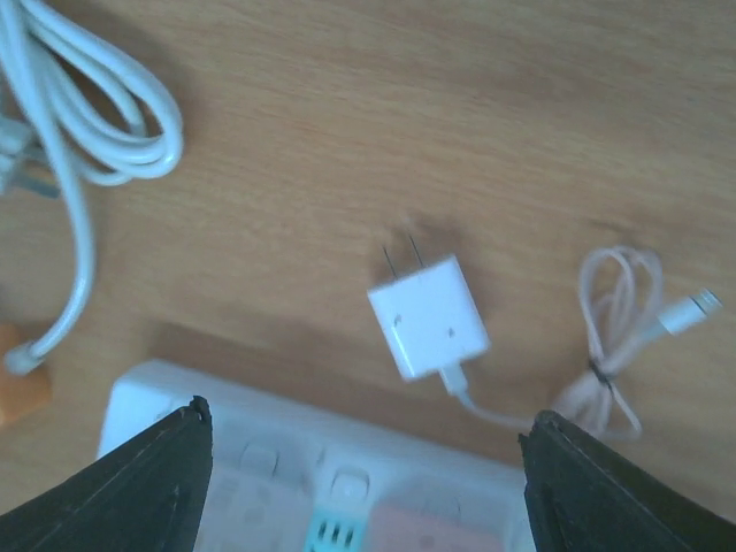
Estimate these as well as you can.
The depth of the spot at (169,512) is 8 centimeters.
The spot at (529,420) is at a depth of 22 centimeters.
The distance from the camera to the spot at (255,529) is 20 centimeters.
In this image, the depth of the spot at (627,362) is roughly 22 centimeters.
